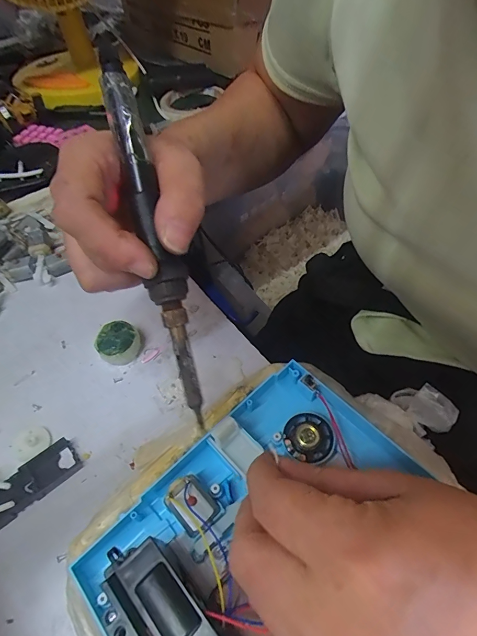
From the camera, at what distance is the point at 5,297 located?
1.123 ft

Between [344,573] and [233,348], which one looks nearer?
[344,573]

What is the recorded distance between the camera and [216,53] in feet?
1.923

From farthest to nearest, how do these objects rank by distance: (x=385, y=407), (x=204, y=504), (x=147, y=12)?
(x=147, y=12)
(x=385, y=407)
(x=204, y=504)

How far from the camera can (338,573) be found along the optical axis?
11.7 centimetres

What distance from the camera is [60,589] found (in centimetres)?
21.0

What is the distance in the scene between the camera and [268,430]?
0.228m

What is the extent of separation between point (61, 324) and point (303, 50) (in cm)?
28.9

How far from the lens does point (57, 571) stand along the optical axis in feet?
0.708

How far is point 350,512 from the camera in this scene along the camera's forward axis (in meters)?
0.129

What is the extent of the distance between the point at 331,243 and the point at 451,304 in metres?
0.872

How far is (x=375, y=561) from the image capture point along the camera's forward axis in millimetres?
115

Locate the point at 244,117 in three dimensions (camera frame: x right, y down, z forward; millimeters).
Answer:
(5, -171, 320)

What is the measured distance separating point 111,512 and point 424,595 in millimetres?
152

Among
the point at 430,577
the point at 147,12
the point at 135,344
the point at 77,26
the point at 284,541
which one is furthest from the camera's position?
the point at 147,12

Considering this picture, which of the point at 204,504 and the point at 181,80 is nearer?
the point at 204,504

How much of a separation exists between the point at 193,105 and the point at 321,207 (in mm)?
643

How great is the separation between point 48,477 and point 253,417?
142 millimetres

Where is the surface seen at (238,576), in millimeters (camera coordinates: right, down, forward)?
(0, 101, 146)

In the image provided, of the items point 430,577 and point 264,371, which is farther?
point 264,371

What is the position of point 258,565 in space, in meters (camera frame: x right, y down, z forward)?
(0.008, 0.093, 0.140)

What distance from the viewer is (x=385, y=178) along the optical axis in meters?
0.213

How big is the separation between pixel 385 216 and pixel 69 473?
258mm
